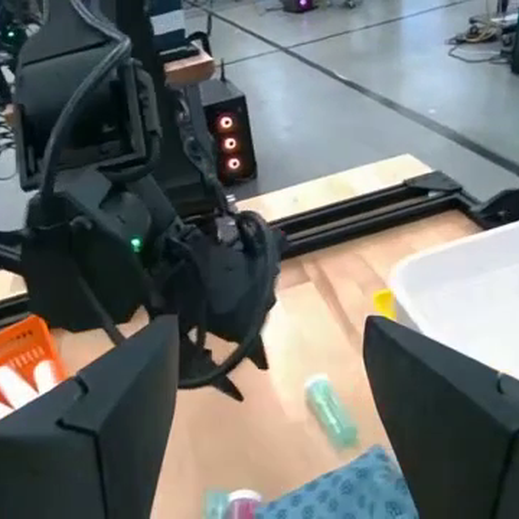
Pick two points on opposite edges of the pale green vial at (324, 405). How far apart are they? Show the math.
Actual size ~ 7.8 cm
Endpoints: (309, 378), (350, 449)
Size in pixels = sqrt((350 - 309)**2 + (449 - 378)**2) = 82 px
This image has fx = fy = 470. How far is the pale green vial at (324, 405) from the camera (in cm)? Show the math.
Distance = focal length * actual size / size in pixels = 470 * 7.8 / 82 = 44.7 cm
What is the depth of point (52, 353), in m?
0.522
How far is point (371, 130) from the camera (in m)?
2.865
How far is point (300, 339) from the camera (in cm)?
52.4
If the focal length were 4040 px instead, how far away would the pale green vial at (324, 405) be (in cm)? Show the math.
Distance = focal length * actual size / size in pixels = 4040 * 7.8 / 82 = 384.3 cm
